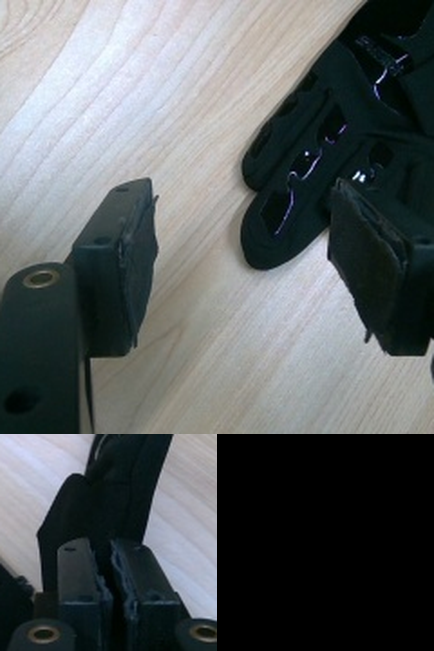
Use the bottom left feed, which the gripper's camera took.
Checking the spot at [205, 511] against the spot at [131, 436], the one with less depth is the spot at [131, 436].
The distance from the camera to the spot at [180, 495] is 9.0 in.
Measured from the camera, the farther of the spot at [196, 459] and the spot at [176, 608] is the spot at [196, 459].
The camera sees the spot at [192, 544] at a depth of 8.7 in.
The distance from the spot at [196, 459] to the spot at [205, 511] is 1.3 in.
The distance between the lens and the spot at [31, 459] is 8.8 in.
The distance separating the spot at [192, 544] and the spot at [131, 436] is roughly 4.3 in.
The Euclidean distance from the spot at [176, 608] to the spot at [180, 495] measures 6.3 in.
